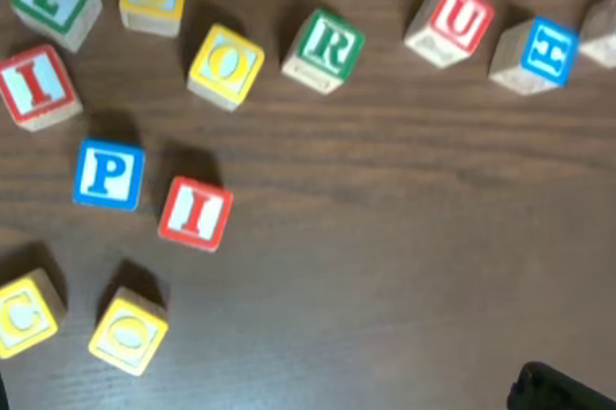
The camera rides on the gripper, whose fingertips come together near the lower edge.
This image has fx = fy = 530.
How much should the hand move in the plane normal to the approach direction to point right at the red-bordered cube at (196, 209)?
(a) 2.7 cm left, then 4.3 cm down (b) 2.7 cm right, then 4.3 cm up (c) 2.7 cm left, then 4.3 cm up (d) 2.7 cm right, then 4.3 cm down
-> a
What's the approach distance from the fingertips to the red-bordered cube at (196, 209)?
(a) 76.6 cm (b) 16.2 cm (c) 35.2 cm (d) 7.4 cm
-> b
